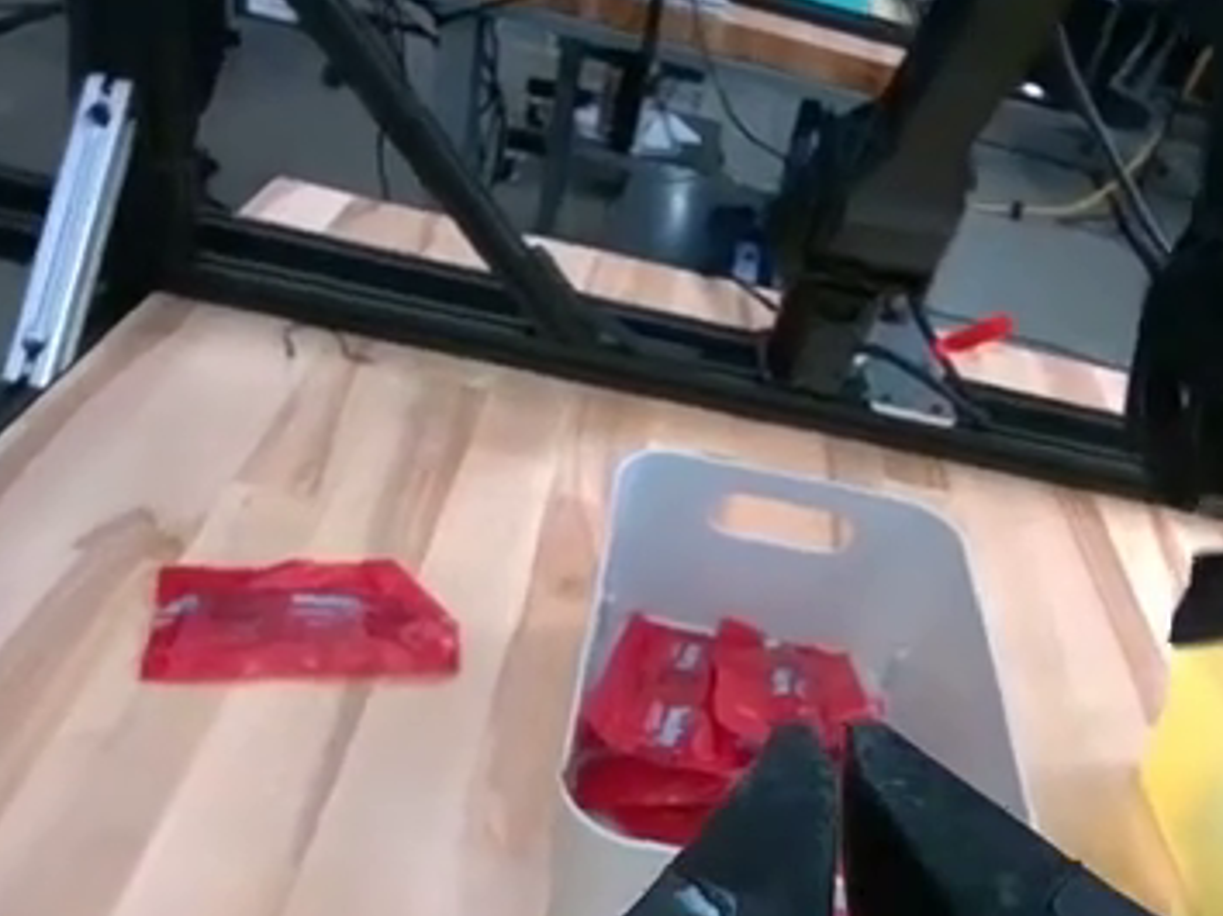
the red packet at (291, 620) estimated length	11 cm
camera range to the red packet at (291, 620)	42 cm
